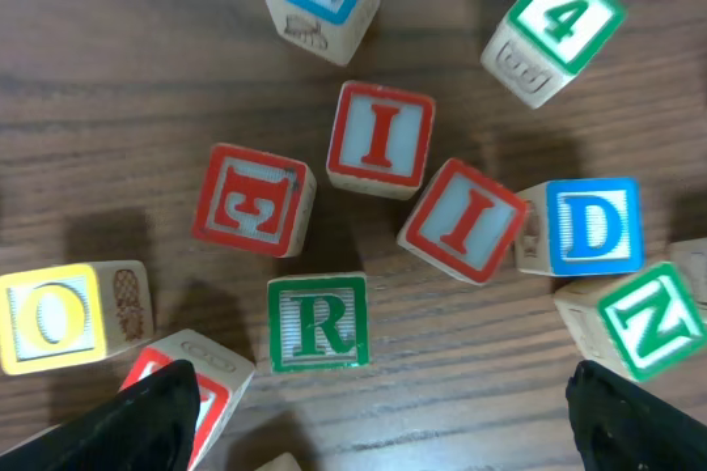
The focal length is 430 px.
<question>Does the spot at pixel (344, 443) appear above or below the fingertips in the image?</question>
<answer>below</answer>
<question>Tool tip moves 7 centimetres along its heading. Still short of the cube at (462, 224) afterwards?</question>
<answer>no</answer>
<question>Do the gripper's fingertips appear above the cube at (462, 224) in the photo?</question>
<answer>no</answer>
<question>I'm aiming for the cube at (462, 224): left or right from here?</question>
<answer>right</answer>
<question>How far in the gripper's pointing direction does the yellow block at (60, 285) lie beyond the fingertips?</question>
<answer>3 centimetres</answer>
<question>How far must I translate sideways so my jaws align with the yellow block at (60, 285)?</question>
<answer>9 centimetres to the left</answer>
